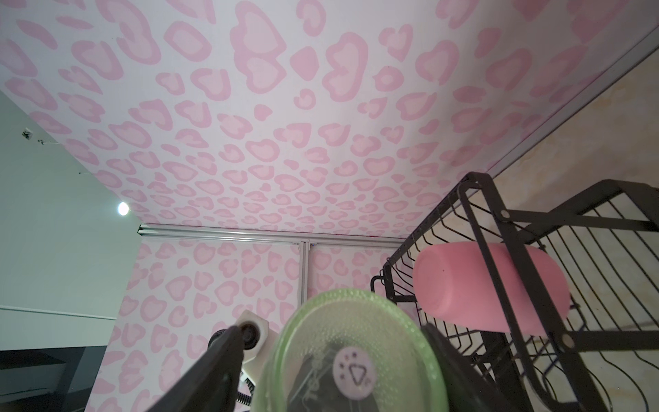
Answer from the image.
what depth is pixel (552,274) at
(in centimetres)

19.2 centimetres

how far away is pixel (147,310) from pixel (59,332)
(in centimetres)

171.5 centimetres

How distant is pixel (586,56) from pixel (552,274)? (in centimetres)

33.7 centimetres

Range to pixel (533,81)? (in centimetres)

36.0 centimetres

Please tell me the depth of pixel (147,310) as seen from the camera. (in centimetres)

70.5 centimetres

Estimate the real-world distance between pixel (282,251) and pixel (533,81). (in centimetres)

76.6 centimetres

